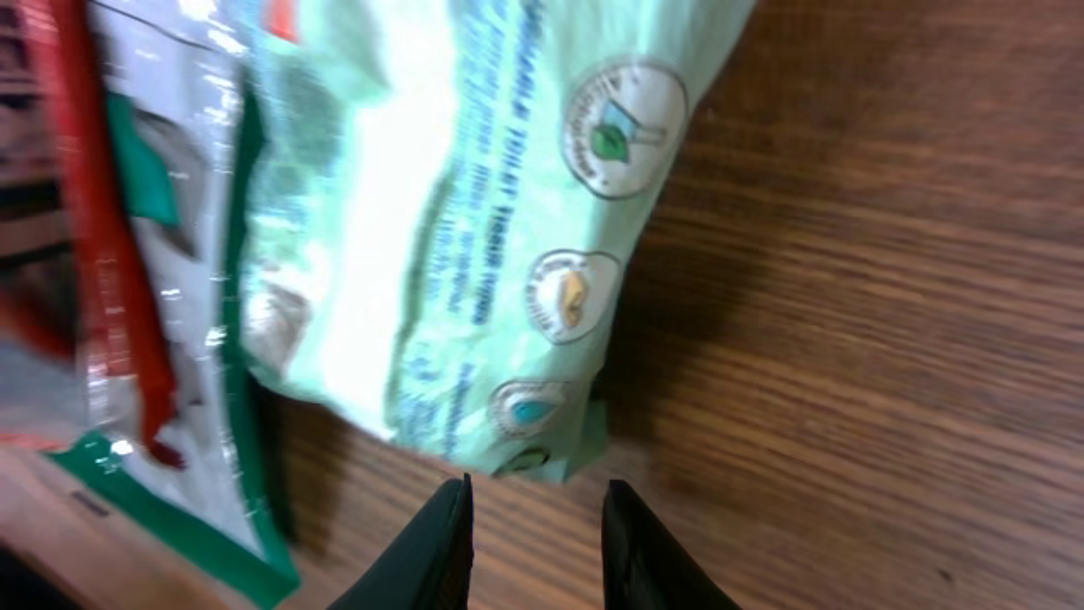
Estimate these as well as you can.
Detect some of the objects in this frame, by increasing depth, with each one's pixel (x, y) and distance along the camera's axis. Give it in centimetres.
- green and white package: [449, 202]; 6.4 cm
- green and white package: [187, 134]; 9.4 cm
- red plastic object: [121, 322]; 11.8 cm

